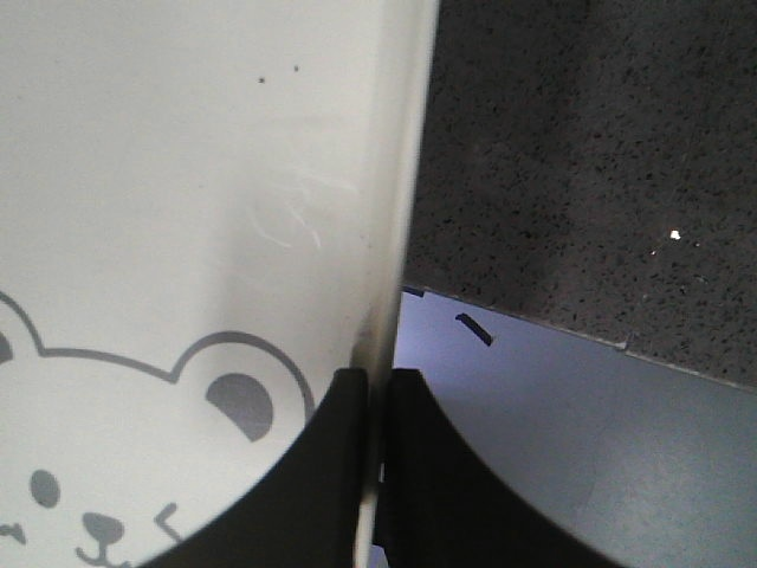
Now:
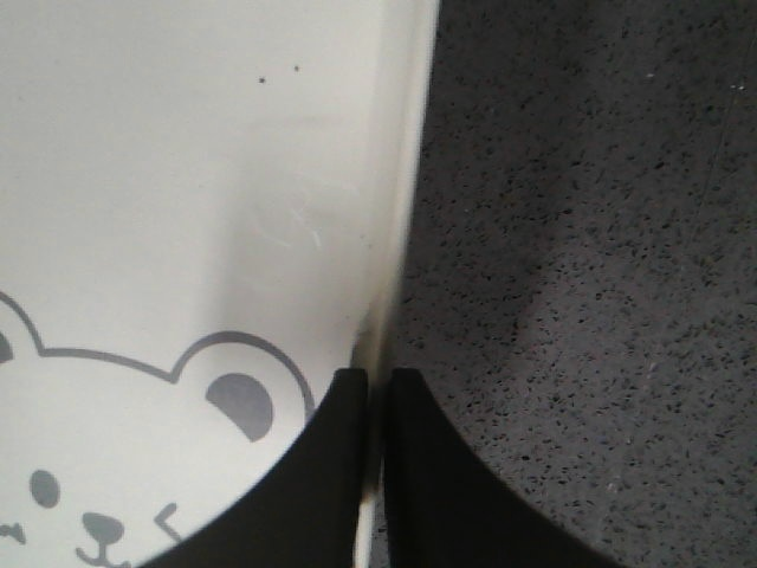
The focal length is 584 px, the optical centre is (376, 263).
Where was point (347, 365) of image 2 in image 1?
moved
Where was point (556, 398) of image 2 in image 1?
[629, 68]
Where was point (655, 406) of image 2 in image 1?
[731, 68]
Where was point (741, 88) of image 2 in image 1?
out of view
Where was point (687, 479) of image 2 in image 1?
out of view
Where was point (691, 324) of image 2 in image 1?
out of view
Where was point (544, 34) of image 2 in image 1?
out of view
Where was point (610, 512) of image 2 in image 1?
[684, 178]
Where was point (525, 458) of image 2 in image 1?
[597, 132]
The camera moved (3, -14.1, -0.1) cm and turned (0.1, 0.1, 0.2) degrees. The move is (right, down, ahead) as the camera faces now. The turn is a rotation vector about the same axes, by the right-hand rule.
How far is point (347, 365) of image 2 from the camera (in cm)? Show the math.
In image 1: it moved, so can't triangulate
Depth ≈ 13.6 cm
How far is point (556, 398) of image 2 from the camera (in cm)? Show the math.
In image 1: (629, 68)
Lens distortion: small
Corrected for the turn = (629, 68) rotated by (-0.1, -0.1, -0.2) degrees = (627, 68)
Disparity in y = 68 - 398 = -330 px
Pixels from centre = 68 - 263 = -195 px
Depth = (focal length · move down - pixels from centre · move ahead) / disparity = (584 · (-14.1) - (-195) · (-0.1)) / (-330) = (-8234.4 - 19.5) / (-330) = -8253.9 / (-330) = 25.0 cm
